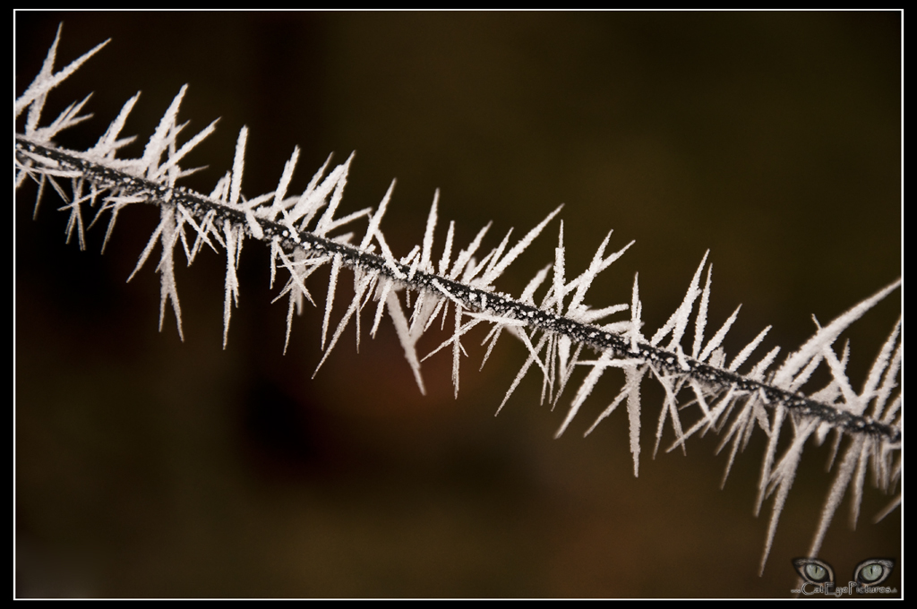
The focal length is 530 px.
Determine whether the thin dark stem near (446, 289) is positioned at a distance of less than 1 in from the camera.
No.
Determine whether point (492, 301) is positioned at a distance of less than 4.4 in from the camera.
Yes.
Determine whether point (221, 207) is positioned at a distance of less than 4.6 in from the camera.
Yes.
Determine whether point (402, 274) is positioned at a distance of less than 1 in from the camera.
No.
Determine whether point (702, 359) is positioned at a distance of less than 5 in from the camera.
Yes.
